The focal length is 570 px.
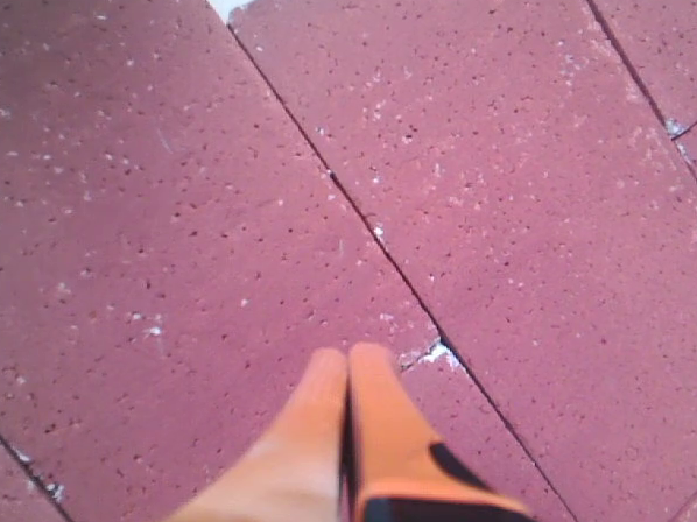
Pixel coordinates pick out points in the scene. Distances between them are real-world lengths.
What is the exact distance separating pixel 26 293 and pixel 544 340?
16.5 centimetres

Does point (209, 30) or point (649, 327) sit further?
point (649, 327)

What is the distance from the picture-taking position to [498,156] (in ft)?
0.657

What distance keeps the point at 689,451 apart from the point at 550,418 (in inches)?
2.42

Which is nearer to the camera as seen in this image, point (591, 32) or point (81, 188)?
point (81, 188)

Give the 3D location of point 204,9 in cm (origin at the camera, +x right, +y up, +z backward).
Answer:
(-4.4, 7.7, -17.6)

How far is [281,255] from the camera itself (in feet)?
0.593

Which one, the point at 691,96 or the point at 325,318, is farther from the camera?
the point at 691,96

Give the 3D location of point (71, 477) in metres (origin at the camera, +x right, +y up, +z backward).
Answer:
(-0.078, -0.061, -0.166)

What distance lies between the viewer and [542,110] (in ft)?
0.673

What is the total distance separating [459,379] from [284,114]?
0.105 meters

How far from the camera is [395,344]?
0.190 metres

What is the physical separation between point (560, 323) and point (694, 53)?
121 mm

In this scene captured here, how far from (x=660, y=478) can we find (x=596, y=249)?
8.8 centimetres

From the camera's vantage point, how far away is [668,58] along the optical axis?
0.219 metres

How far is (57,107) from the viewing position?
0.165 metres

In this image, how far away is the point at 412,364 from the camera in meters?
0.192

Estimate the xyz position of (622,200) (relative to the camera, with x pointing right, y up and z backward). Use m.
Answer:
(0.102, 0.022, -0.213)

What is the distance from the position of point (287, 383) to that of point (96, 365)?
5.5 centimetres

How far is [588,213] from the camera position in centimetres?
20.9

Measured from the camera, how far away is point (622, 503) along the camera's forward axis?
21.1cm
